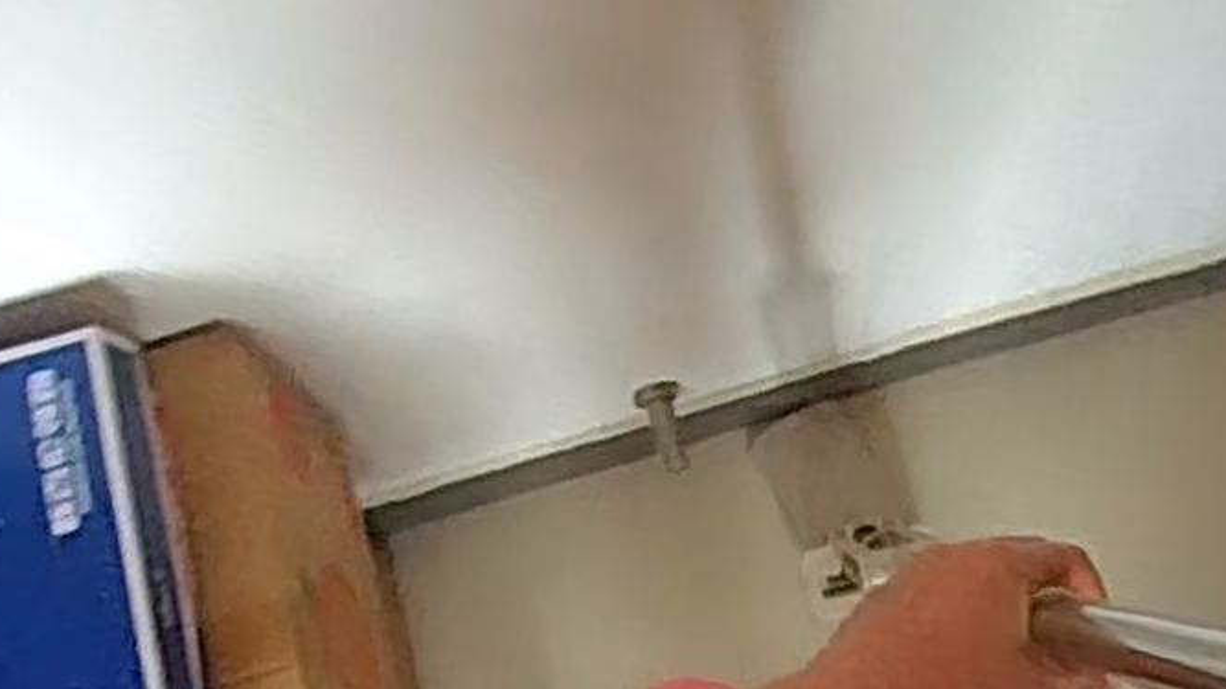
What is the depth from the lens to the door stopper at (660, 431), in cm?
120.0
